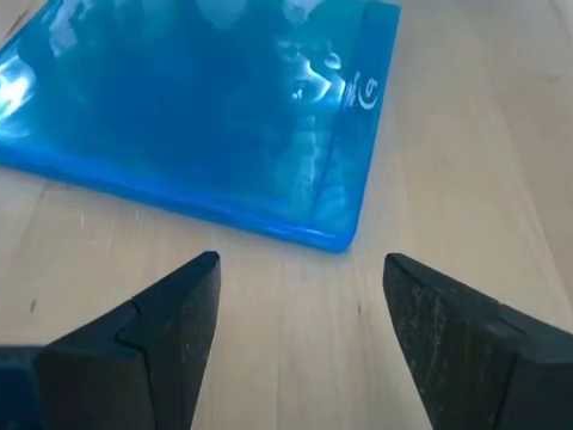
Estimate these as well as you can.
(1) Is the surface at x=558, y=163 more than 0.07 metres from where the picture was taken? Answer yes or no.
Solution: yes
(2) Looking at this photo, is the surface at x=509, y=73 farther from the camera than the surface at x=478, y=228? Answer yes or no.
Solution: yes
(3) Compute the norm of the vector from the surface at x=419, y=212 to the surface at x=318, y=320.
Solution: 0.056 metres
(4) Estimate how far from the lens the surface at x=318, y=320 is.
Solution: 0.122 metres
